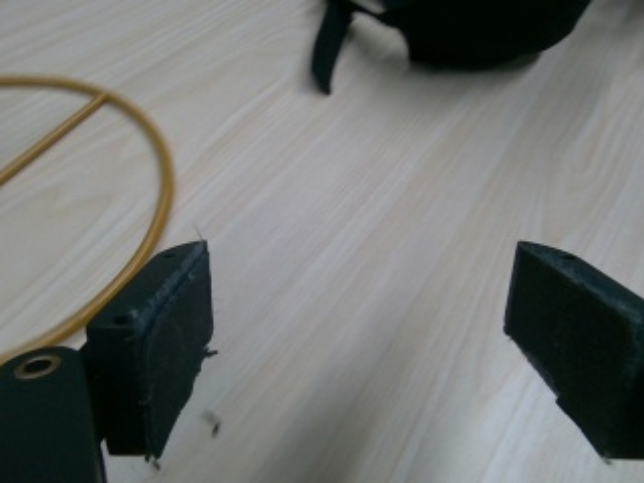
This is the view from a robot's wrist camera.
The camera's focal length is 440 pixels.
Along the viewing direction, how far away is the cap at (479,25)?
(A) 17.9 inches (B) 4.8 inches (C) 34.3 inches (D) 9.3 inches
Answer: D
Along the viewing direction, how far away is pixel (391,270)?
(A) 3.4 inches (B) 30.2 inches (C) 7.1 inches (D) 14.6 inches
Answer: C
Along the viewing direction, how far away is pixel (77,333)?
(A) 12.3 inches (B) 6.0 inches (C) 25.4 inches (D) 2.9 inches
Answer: B
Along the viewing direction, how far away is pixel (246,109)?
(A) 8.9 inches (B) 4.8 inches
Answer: A
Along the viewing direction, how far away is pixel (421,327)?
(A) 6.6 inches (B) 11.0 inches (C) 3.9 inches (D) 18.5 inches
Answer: A
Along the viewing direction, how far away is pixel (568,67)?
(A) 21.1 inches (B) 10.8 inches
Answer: B
